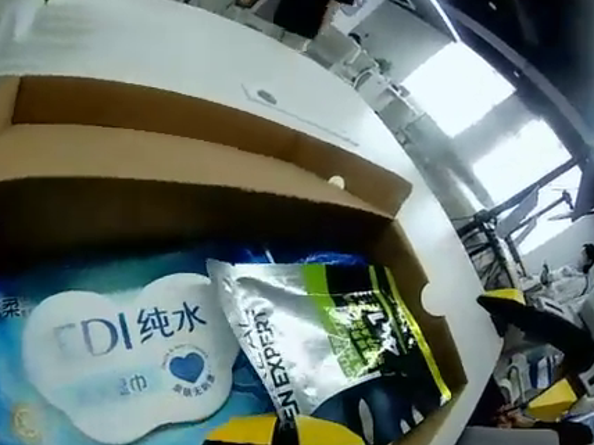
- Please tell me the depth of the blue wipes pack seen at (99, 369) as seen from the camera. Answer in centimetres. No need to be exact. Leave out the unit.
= 9
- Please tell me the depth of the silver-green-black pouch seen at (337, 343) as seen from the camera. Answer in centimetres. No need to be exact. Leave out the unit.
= 14
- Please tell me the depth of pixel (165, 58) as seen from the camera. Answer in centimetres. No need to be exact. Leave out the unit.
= 36
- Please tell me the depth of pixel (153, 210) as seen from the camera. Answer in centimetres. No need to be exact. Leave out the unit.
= 12
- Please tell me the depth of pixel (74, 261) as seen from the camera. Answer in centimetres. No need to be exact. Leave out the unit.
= 11
